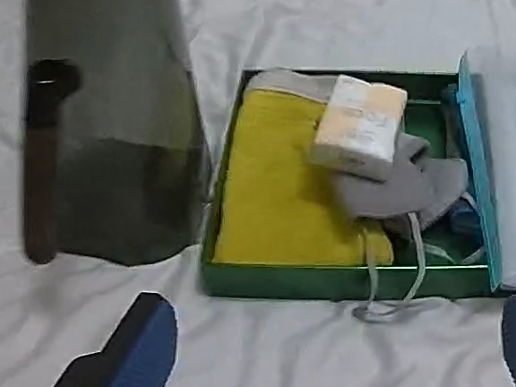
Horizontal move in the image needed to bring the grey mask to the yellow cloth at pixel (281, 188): left.
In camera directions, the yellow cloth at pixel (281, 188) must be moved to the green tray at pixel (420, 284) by 8.5 centimeters right, 5.1 centimeters down and 6.7 centimeters back.
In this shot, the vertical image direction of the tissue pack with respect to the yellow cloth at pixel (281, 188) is up.
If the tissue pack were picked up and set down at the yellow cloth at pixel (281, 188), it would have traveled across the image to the left.
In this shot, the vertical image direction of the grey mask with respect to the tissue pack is down.
